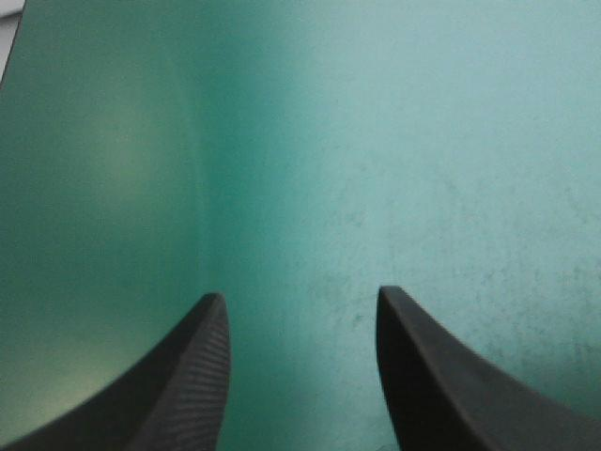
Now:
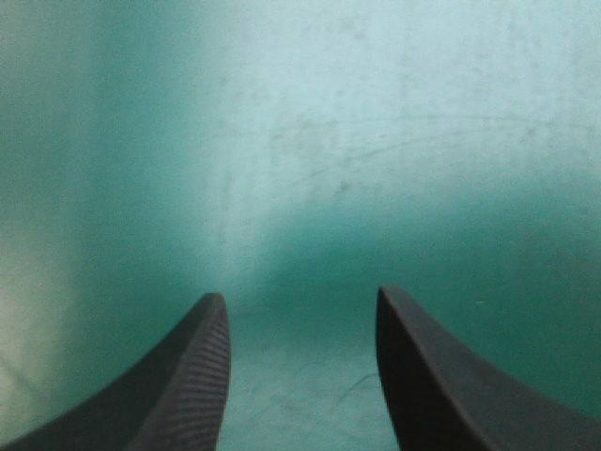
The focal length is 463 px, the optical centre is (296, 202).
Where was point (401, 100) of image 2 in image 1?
[390, 260]
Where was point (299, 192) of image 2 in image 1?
[326, 322]
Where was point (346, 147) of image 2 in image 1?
[356, 292]
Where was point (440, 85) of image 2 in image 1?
[417, 249]
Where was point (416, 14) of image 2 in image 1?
[398, 206]
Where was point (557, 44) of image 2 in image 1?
[500, 216]
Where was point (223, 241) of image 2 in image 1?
[280, 354]
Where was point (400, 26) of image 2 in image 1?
[387, 215]
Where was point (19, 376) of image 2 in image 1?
hidden
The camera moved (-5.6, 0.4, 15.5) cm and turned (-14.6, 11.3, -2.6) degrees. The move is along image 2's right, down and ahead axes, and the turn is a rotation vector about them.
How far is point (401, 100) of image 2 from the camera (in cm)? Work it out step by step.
Match in image 1: (390, 260)
Lens distortion: small
Corrected for the turn = (390, 260) rotated by (14.6, -11.3, 2.6) degrees = (297, 143)
Parallax in x = 297 - 401 = -104 px
Pixels from centre = 297 - 296 = 1 px
Depth = (focal length * move right - pixels from centre * move ahead) / parallax = (463 * (-5.6) - 1 * 15.5) / (-104) = (-2592.8 - 15.5) / (-104) = -2608.3 / (-104) = 25.1 cm
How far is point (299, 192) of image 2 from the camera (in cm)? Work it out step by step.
Match in image 1: (326, 322)
Lens distortion: small
Corrected for the turn = (326, 322) rotated by (14.6, -11.3, 2.6) degrees = (232, 201)
Parallax in x = 232 - 299 = -67 px
Pixels from centre = 232 - 296 = -64 px
Depth = (focal length * move right - pixels from centre * move ahead) / parallax = (463 * (-5.6) - (-64) * 15.5) / (-67) = (-2592.8 - (-992)) / (-67) = -1600.8 / (-67) = 23.9 cm
